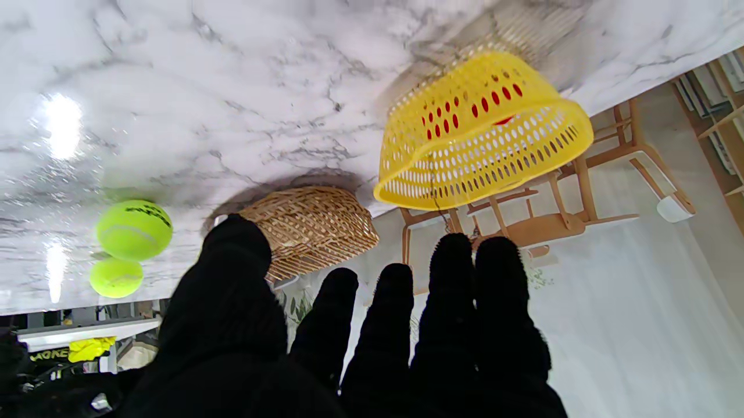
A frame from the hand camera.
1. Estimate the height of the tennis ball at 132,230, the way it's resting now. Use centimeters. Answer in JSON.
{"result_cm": 5.8}
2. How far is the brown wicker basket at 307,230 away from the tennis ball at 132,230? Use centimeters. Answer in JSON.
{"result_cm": 17.0}
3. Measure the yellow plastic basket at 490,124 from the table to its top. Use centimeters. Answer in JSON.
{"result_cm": 7.0}
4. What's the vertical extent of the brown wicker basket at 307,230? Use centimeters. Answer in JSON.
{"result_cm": 7.2}
